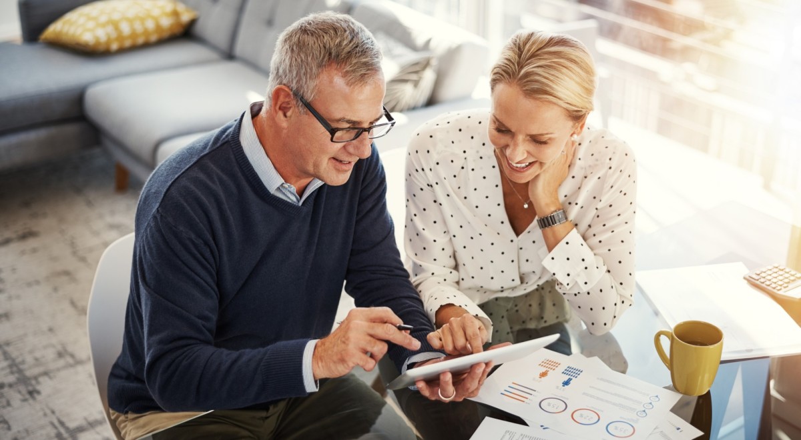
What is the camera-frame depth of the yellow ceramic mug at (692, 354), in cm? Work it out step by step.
Opposite edges: (688, 320), (688, 396)
Real span across the line of sight ≈ 12.0 cm
Span in the image = 396 - 320 = 76 px
Focal length ≈ 770 px
Depth = focal length * real span / span in the image = 770 * 12.0 / 76 = 121.6 cm
